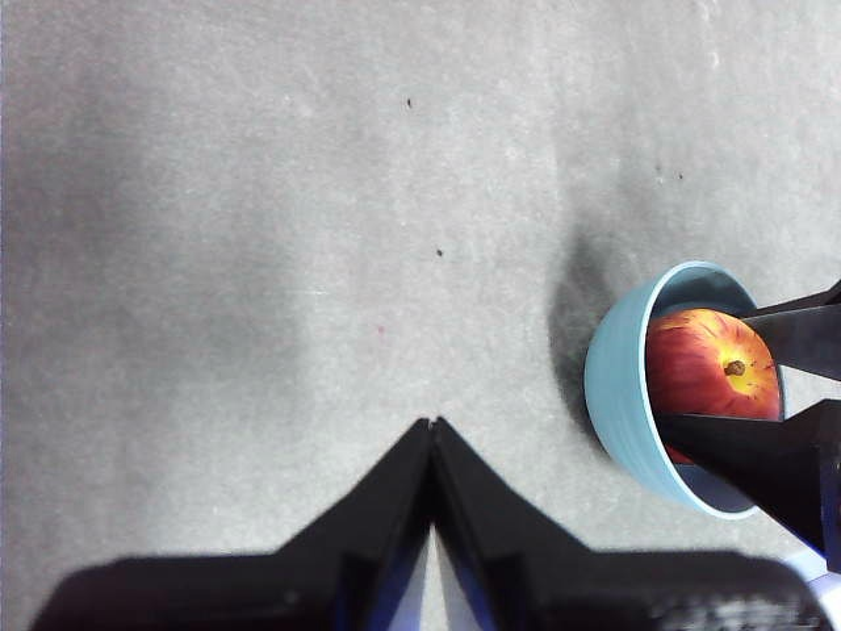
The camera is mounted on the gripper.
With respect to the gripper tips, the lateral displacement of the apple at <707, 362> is 12.2 cm right.
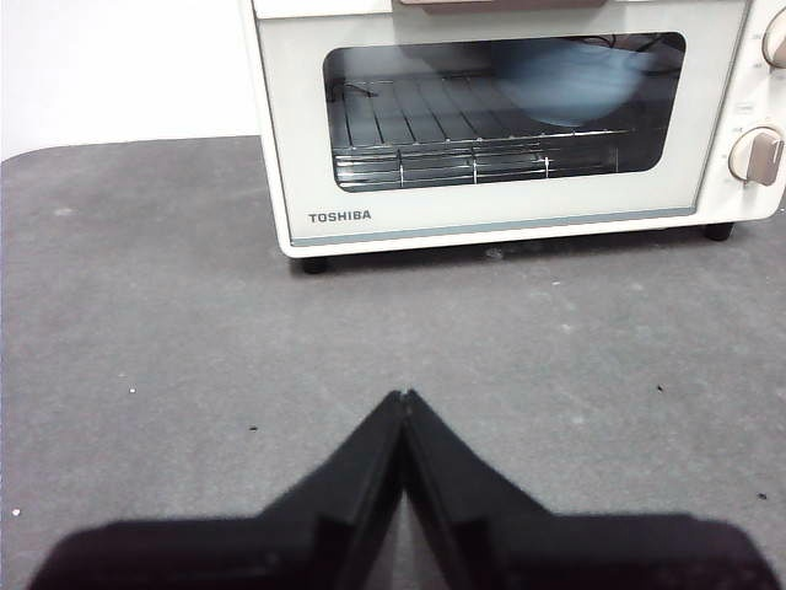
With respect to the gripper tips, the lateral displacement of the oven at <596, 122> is 12.4 cm right.
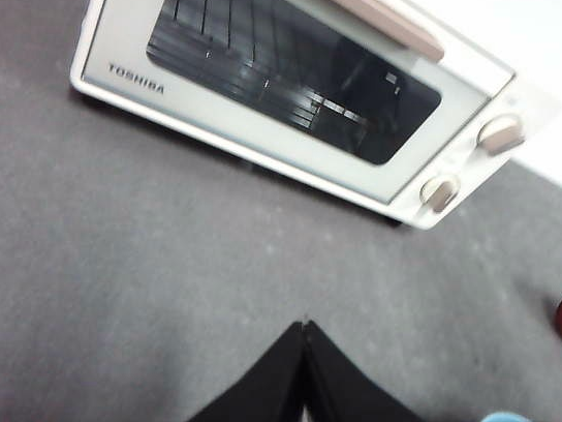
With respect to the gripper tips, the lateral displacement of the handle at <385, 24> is 5.3 cm right.
